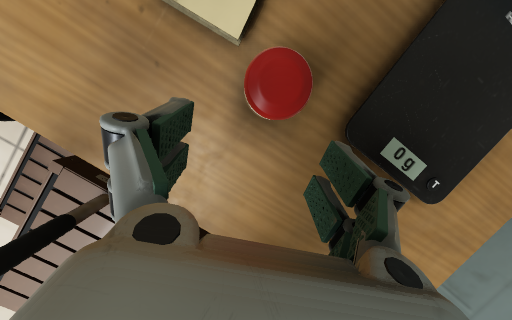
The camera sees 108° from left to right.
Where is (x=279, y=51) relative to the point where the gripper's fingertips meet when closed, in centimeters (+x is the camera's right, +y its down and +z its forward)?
(1.9, -8.9, 2.6)

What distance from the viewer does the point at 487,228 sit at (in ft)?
0.918

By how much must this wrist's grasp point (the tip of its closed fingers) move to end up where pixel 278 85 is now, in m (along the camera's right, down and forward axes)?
(0.019, -0.062, 0.030)

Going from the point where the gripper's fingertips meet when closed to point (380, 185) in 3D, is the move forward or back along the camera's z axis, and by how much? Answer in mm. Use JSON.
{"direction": "back", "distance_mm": 42}

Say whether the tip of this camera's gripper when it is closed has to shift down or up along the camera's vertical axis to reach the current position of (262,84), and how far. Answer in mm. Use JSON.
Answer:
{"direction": "up", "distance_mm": 63}

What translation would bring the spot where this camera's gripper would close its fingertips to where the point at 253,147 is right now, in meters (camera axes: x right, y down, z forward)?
(-0.003, -0.015, 0.103)

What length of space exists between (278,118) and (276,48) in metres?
0.057

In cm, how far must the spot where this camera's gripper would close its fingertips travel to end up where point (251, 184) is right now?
11.8

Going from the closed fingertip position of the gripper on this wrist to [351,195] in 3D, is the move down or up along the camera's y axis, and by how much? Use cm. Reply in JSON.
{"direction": "down", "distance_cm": 1.9}

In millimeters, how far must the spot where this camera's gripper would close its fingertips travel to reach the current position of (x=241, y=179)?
116

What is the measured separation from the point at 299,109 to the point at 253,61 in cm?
5.7

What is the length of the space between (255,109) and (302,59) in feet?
0.186

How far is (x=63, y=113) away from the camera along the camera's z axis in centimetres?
21.1

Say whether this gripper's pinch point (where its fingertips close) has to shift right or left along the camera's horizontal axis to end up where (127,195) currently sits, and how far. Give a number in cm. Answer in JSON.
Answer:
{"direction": "left", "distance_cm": 3.3}

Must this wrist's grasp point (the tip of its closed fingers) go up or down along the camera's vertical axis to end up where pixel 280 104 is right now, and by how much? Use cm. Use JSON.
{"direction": "up", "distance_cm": 4.7}

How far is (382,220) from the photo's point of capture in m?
0.063

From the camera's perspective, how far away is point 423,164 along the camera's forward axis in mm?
230

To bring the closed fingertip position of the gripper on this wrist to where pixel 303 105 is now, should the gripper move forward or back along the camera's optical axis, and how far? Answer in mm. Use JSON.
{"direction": "forward", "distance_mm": 39}

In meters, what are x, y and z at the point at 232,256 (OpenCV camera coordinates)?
(-0.005, 0.019, 0.036)

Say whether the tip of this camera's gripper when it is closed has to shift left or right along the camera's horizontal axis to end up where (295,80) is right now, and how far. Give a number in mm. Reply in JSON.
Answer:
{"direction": "right", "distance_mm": 33}
